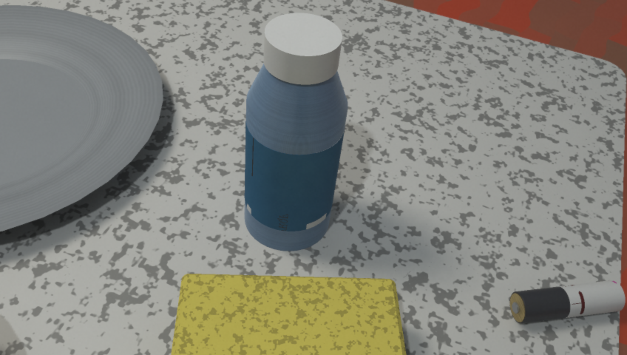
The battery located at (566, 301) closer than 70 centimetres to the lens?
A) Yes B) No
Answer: A
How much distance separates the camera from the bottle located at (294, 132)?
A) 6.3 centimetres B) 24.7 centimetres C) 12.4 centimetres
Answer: B
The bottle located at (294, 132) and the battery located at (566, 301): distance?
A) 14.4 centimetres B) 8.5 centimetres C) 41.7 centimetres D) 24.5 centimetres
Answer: A
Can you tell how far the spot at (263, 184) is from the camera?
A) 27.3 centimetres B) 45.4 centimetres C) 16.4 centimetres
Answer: A
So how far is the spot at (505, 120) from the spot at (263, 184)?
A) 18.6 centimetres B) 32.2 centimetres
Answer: A
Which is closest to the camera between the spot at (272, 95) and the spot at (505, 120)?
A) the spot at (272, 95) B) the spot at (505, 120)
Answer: A
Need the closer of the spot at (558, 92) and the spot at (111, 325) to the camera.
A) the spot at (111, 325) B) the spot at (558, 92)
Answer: A
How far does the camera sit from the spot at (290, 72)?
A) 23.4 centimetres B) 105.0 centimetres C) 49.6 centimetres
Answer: A
